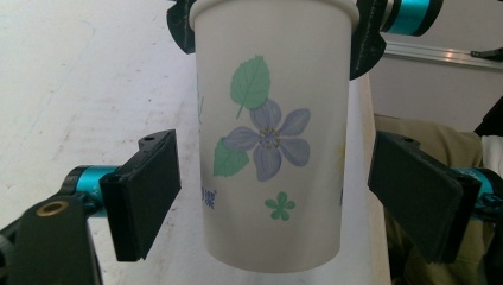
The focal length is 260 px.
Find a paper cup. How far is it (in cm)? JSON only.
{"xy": [273, 44], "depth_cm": 6.8}
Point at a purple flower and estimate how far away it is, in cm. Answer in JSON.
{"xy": [273, 144], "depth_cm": 7.7}
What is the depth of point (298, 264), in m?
0.089
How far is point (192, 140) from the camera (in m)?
0.225
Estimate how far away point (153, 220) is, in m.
0.082
